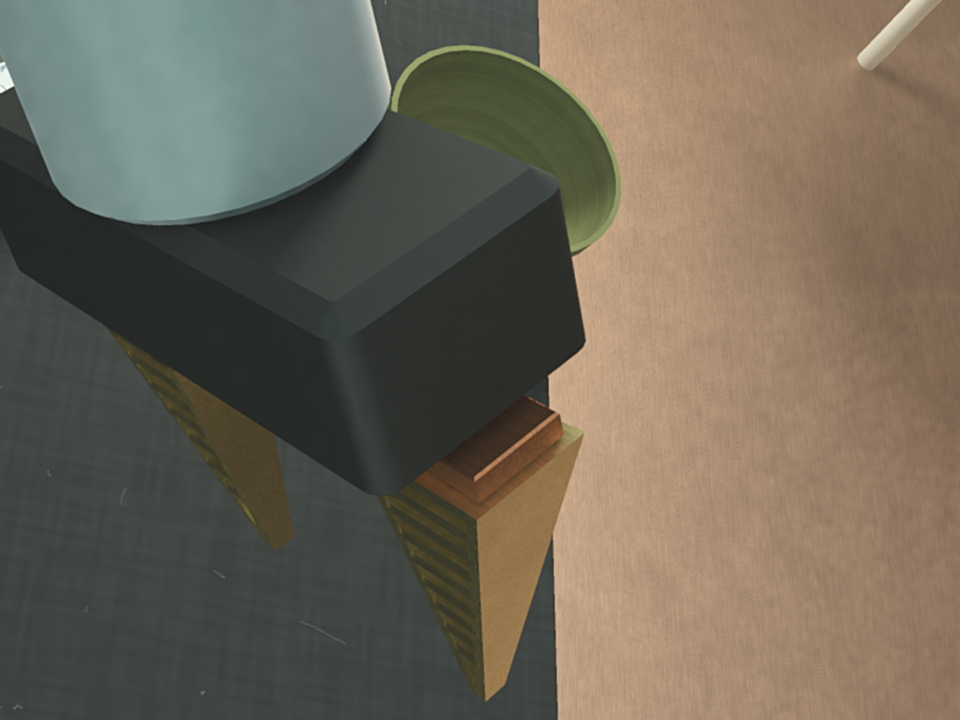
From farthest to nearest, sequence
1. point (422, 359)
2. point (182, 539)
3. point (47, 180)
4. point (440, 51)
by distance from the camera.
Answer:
point (440, 51), point (182, 539), point (47, 180), point (422, 359)

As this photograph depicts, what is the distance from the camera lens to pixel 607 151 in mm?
799

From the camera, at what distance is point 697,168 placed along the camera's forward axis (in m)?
1.874

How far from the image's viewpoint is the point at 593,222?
788 millimetres

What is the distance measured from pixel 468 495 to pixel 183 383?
0.338ft

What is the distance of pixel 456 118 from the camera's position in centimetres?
81.3

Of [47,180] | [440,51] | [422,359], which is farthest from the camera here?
[440,51]

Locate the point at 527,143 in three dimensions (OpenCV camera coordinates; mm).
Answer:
(25, -113, 823)

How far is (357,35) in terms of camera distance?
0.266 metres

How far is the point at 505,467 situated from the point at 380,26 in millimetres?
609

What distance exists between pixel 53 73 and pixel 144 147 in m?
0.018

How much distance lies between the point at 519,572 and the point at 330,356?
7.9 cm

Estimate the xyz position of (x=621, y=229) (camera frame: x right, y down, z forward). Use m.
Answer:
(0.158, -0.146, 1.761)

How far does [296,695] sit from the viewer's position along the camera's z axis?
62.6cm

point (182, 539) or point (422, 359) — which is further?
point (182, 539)

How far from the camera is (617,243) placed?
174.7 cm

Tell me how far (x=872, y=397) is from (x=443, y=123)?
1.112 meters

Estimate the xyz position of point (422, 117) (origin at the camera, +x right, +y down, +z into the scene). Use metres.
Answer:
(-0.029, -0.123, 0.799)

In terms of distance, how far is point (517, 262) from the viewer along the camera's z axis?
0.859 ft

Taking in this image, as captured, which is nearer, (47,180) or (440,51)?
(47,180)

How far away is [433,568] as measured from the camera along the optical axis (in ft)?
1.002

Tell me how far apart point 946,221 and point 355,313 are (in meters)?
1.914

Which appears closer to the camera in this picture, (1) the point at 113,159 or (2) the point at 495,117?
(1) the point at 113,159
